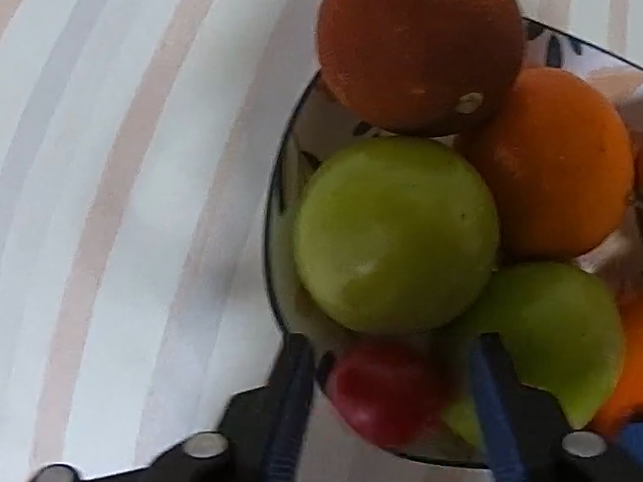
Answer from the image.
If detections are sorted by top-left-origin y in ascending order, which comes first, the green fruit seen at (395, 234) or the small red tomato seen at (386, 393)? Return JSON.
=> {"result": "the green fruit"}
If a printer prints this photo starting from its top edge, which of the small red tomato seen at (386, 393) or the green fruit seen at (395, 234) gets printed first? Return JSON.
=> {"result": "the green fruit"}
